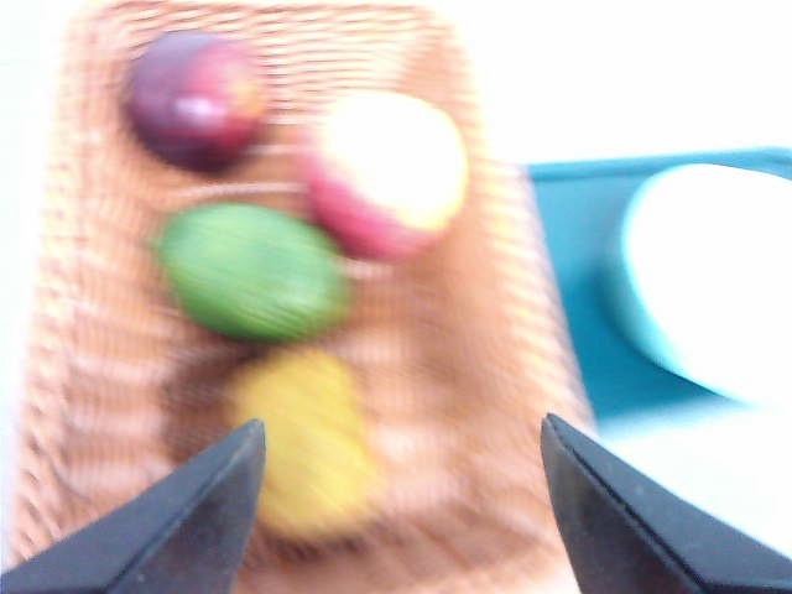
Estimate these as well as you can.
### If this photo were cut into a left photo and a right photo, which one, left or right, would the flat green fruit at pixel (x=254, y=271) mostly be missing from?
right

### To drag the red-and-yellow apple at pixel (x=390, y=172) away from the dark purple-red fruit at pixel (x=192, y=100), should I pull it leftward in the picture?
no

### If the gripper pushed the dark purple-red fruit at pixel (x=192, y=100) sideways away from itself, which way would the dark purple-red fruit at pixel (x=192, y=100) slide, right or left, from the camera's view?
left

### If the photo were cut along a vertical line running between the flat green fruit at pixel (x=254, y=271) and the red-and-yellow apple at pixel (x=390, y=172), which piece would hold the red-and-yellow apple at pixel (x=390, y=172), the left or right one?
right

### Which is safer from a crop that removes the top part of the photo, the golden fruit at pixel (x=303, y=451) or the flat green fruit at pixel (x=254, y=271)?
the golden fruit

